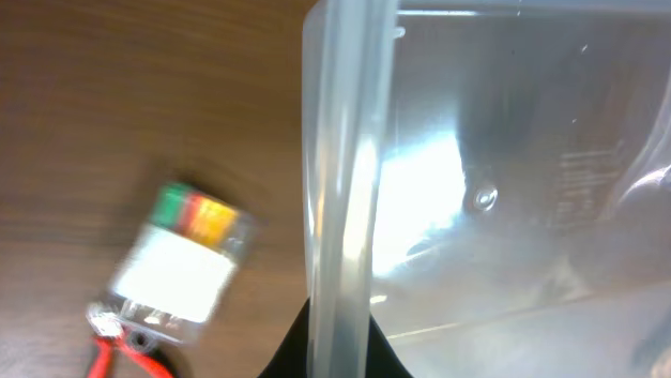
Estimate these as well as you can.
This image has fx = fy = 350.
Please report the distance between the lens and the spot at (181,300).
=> roughly 25.0 cm
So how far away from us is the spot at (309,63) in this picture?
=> roughly 28.5 cm
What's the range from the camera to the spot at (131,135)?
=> roughly 26.6 cm
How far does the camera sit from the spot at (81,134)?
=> roughly 25.9 cm
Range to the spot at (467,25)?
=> roughly 28.6 cm
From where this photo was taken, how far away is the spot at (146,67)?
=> roughly 26.3 cm
